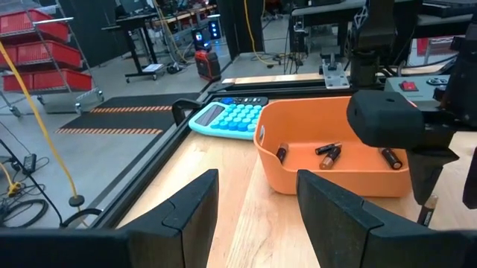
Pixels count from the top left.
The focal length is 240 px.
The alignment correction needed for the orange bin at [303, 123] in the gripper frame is 3.6 in to the right and 2.3 in down.
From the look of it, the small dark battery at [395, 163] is 12.8 in from the camera.
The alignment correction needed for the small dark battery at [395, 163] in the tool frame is 7.9 in to the right and 3.6 in down.
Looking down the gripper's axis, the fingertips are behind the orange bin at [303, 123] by 10.9 in.
